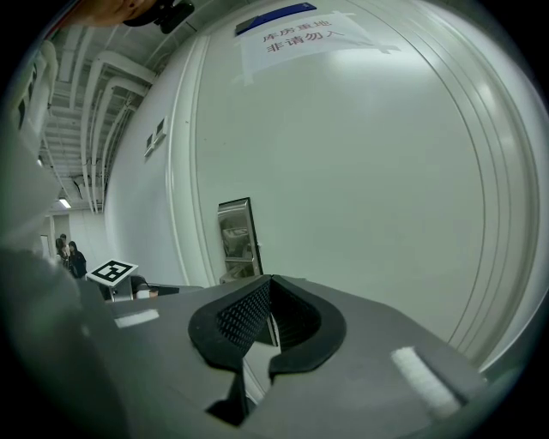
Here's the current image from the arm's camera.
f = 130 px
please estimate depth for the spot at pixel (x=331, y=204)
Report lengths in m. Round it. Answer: 0.16 meters
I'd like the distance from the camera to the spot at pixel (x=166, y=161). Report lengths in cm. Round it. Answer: 27 centimeters
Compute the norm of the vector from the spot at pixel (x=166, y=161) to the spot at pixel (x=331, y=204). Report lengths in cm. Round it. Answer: 39 centimeters
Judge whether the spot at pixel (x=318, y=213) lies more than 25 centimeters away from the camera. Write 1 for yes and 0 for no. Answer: 0
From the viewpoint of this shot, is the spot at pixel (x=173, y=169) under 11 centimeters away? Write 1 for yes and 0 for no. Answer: 0
